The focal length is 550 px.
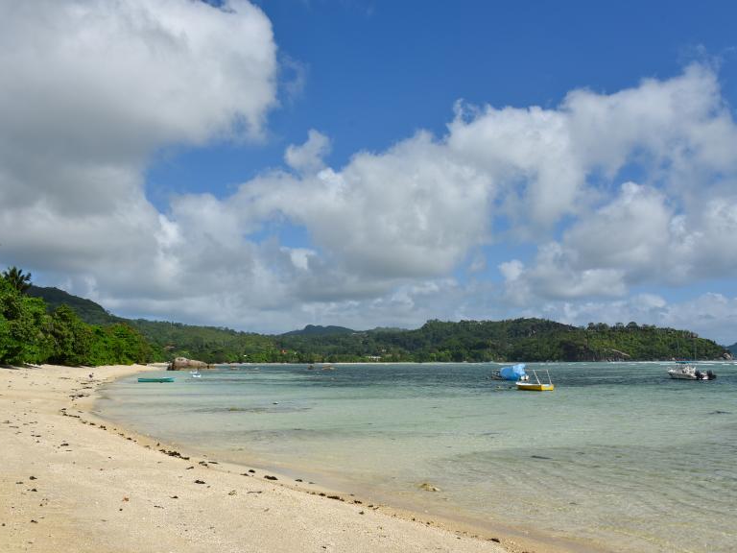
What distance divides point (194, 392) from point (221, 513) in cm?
6361

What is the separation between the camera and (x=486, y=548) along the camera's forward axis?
11480mm

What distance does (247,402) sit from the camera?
5387cm

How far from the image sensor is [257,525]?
36.9 feet

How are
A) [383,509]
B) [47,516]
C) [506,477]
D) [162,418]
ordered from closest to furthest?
[47,516]
[383,509]
[506,477]
[162,418]

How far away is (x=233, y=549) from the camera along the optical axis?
9.52 metres

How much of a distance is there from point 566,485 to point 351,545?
425 inches

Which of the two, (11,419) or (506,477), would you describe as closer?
(506,477)

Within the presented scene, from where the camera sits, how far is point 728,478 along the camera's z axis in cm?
2078

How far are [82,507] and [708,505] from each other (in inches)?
659

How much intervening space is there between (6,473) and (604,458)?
22.4 m

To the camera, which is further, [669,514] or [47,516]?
[669,514]

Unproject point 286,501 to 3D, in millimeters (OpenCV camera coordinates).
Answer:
(-2092, 5670, 13723)

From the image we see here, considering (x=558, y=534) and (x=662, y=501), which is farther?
(x=662, y=501)

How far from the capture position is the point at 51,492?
12.1 metres

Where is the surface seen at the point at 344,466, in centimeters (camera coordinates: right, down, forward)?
(-97, 741, 2150)

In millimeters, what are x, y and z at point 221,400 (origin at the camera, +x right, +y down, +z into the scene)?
(-15343, 12876, 55859)

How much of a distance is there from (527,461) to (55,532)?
61.1 ft

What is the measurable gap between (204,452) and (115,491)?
416 inches

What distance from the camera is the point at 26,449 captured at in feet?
57.6

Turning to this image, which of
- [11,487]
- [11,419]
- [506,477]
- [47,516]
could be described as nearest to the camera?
[47,516]

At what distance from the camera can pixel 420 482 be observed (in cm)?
1875

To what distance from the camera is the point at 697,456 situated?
2563 centimetres
